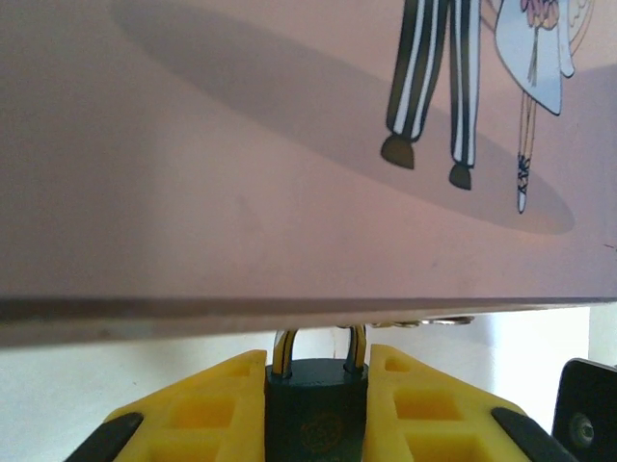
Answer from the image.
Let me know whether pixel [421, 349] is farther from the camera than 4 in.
Yep.
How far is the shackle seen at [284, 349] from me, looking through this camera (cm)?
7.6 cm.
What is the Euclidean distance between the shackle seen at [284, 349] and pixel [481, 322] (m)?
0.223 m.
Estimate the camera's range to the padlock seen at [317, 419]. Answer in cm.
7.2 cm.
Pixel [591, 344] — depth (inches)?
19.8 in.
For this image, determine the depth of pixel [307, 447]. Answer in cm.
7.1 cm.
